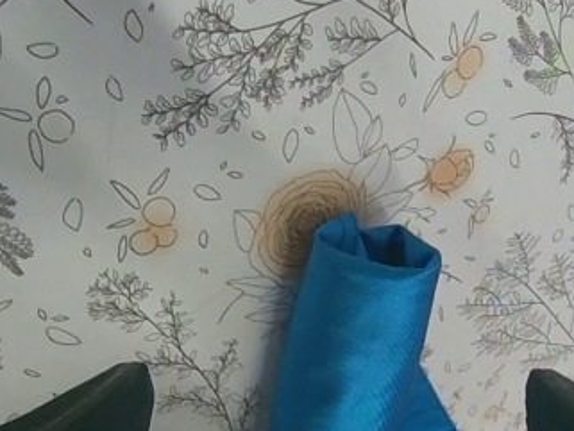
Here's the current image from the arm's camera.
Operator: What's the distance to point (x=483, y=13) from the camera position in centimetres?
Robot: Approx. 21.6 cm
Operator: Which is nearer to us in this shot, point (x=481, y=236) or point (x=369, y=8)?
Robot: Point (x=369, y=8)
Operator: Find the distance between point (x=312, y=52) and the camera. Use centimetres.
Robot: Approx. 19.4 cm
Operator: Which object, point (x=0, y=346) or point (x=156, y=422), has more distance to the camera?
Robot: Point (x=156, y=422)
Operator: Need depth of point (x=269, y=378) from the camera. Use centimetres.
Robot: Approx. 25.0 cm
